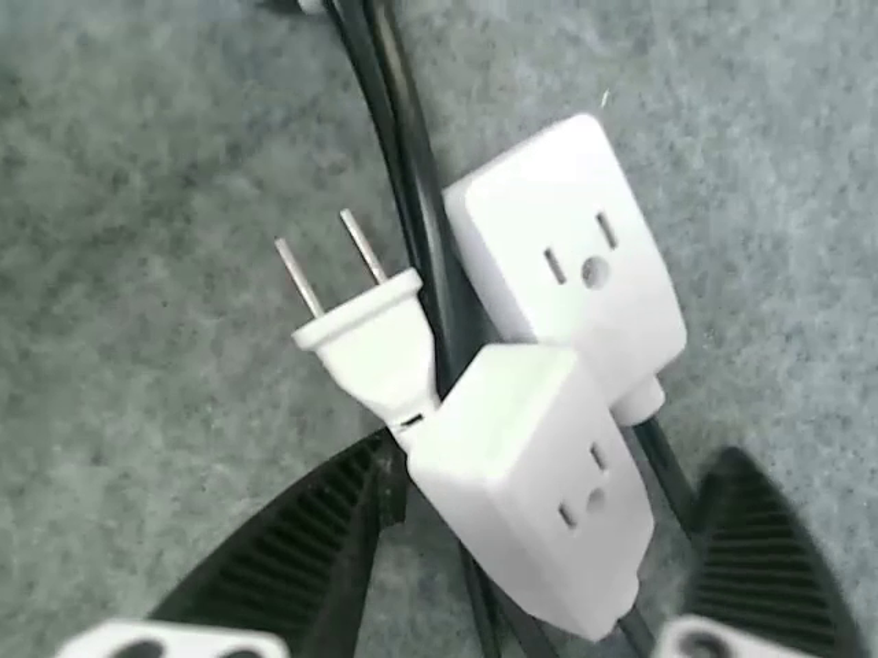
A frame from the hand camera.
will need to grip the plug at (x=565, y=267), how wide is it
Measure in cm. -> Looks like 3.2 cm.
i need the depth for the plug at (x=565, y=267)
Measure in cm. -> Depth: 10.5 cm.
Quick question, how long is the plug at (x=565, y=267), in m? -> Roughly 0.056 m at its longest.
